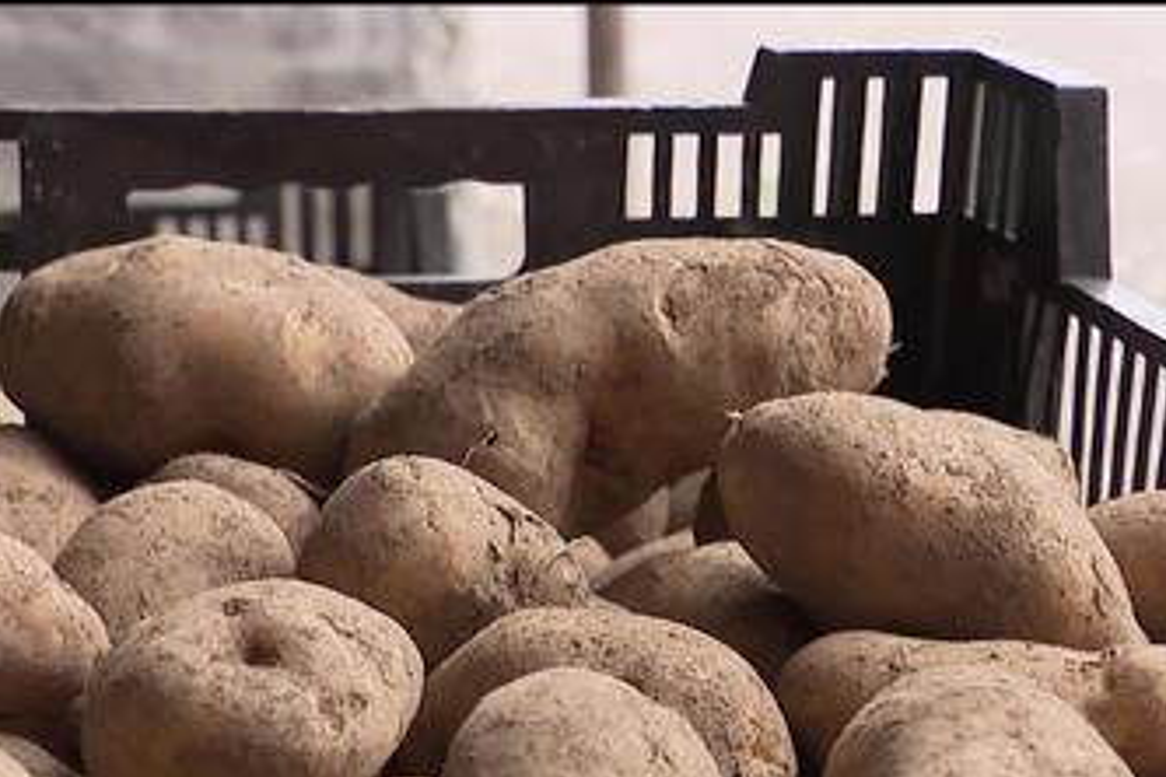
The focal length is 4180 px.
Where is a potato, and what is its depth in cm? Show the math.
Position in the image: (628, 365)
Endpoints: (348, 456), (880, 295)
Size in pixels = √((880 - 348)² + (456 - 295)²) = 556 px
Actual size ≈ 13.0 cm
Distance = focal length × actual size / size in pixels = 4180 × 13.0 / 556 = 97.7 cm
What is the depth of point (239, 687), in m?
0.817
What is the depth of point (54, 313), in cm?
99.6
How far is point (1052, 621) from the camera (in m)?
0.894
